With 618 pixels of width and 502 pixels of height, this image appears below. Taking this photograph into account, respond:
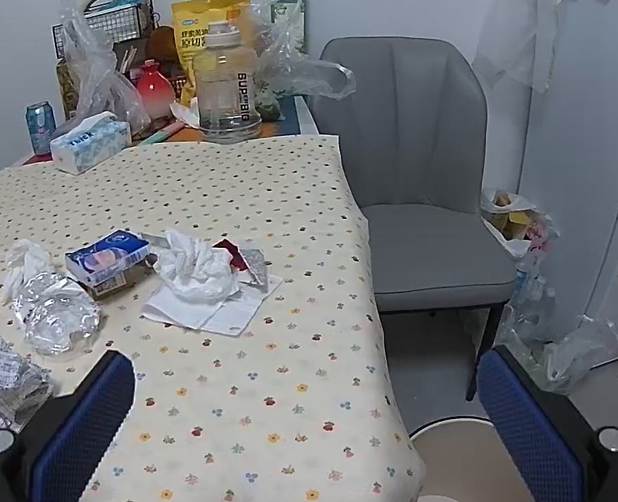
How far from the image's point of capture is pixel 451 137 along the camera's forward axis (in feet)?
3.580

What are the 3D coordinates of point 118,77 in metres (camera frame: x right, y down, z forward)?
(-0.429, -0.384, 0.846)

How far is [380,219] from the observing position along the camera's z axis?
1.123 metres

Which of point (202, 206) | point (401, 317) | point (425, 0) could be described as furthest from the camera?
point (401, 317)

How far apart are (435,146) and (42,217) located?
967 millimetres

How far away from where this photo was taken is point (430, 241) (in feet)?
3.373

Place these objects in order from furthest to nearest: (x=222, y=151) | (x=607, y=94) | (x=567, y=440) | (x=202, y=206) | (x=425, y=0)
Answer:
(x=425, y=0), (x=607, y=94), (x=222, y=151), (x=202, y=206), (x=567, y=440)

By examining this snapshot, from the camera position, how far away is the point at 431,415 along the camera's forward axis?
1099 millimetres

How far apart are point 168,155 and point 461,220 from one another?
2.503 ft

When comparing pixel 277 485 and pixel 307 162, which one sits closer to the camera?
pixel 277 485

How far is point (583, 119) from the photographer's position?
0.959 metres

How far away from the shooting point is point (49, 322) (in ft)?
1.094

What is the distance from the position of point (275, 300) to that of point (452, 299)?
606 mm

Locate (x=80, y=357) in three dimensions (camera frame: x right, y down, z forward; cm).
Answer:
(-19.5, 9.4, 32.8)

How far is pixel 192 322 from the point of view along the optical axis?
356 mm

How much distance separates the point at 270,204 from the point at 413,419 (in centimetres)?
82.1

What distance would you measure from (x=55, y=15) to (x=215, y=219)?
3.359 ft

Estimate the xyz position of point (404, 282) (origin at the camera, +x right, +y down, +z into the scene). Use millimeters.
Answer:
(201, 68, 901)

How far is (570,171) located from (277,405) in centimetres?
113.8

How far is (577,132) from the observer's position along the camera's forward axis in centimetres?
99.9

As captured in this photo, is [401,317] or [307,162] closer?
[307,162]

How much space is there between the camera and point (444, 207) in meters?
1.175

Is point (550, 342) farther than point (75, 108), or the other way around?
point (550, 342)
